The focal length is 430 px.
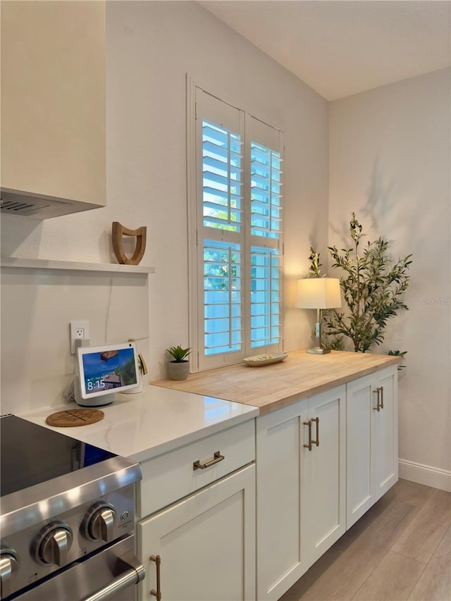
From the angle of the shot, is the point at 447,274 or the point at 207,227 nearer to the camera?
the point at 207,227

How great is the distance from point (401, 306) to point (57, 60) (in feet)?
8.18

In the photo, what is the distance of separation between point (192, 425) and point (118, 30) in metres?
1.62

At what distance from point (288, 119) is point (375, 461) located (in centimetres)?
217

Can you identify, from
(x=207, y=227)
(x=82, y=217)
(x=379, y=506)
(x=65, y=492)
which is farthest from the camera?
(x=379, y=506)

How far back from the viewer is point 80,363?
1.44 meters

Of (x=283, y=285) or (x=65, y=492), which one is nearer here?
(x=65, y=492)

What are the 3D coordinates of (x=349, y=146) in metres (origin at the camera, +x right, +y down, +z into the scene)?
(0.92, -1.15, 3.18)

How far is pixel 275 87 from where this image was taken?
8.83ft

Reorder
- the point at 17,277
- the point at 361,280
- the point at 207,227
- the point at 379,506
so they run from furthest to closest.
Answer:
the point at 361,280
the point at 379,506
the point at 207,227
the point at 17,277

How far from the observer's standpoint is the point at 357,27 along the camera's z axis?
2311 mm

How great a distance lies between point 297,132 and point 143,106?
1.35 meters

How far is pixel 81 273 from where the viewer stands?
1592 millimetres

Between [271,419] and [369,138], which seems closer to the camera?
[271,419]

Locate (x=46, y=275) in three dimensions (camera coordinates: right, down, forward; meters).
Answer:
(-0.62, -0.09, 1.49)

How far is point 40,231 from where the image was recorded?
153 centimetres

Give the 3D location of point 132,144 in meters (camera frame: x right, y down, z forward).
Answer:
(-0.40, -0.67, 1.86)

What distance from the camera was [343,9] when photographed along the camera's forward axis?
7.07 ft

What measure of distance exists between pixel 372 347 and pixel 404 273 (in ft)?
1.88

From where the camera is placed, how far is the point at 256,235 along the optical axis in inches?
99.2

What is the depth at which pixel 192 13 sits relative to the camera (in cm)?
211

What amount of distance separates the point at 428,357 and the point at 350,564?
55.2 inches

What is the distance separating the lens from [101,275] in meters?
1.66
